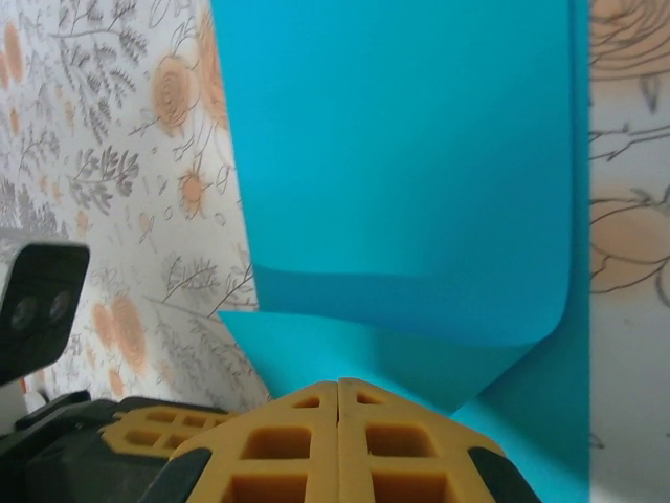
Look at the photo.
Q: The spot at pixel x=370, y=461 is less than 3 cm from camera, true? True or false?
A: false
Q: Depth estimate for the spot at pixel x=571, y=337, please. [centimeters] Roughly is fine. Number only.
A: 8
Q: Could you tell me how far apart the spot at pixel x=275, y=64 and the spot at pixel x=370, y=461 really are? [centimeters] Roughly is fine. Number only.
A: 10
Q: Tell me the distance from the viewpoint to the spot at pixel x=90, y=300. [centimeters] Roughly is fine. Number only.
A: 27
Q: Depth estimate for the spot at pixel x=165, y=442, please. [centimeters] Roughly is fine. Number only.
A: 13
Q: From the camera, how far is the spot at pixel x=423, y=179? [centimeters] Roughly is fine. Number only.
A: 9
